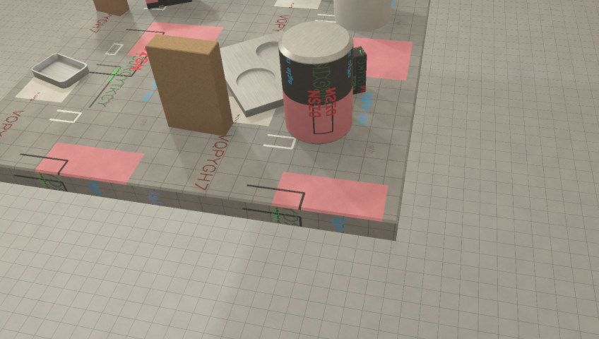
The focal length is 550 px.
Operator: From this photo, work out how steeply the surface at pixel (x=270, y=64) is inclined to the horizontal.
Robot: 0°.
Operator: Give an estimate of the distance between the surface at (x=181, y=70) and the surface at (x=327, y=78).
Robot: 5.9 inches.
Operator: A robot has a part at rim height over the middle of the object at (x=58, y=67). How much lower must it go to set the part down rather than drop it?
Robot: 0.3 inches.
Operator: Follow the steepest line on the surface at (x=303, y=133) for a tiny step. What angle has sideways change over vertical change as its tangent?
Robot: 0°.
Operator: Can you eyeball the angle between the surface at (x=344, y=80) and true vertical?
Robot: 0°.
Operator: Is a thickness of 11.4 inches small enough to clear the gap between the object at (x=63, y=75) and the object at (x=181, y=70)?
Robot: No.
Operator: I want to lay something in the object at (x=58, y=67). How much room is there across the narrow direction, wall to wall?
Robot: 1.6 inches.
